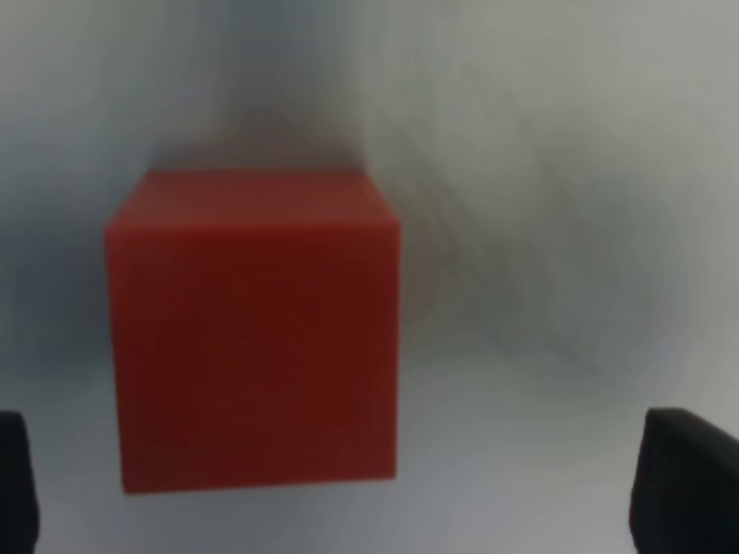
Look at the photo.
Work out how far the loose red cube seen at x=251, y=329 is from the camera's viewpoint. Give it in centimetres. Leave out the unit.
11.3
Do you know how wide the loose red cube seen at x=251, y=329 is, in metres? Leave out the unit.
0.040
